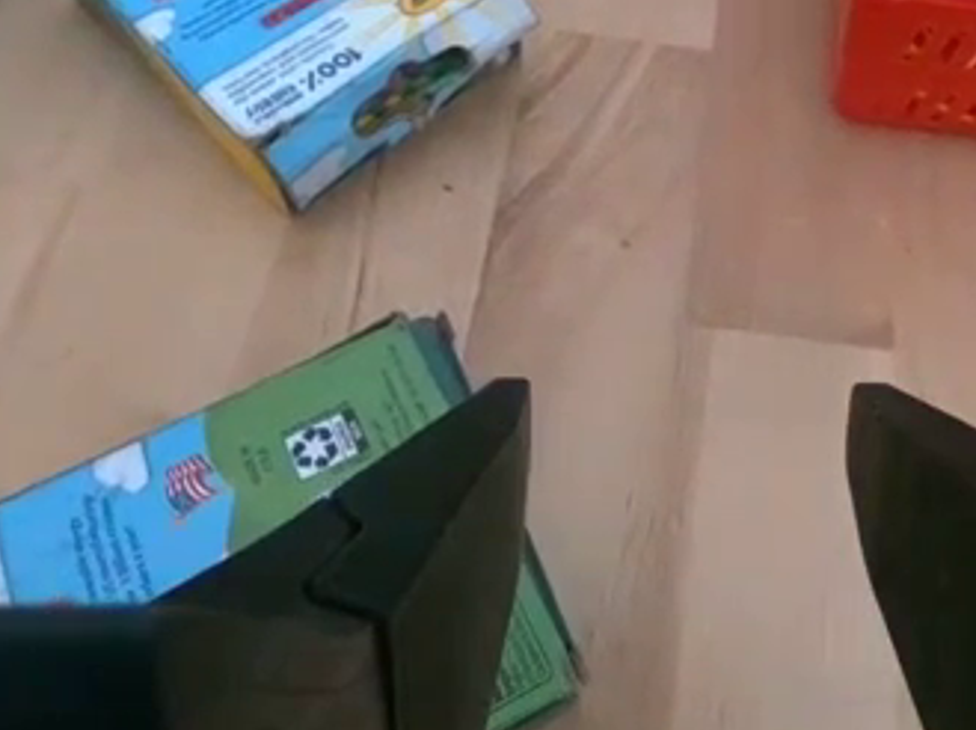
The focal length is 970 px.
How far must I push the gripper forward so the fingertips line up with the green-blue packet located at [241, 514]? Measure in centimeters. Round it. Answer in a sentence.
The forward distance from the fingertips along the gripper's axis to the green-blue packet located at [241, 514] is 4 cm.
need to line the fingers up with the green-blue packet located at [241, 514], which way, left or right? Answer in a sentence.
The green-blue packet located at [241, 514] is positioned to the gripper's left.
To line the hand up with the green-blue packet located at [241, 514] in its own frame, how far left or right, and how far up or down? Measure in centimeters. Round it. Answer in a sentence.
In the gripper's own frame, pointing the fingers straight at the green-blue packet located at [241, 514] calls for a shift of 7 cm left and 4 cm down.
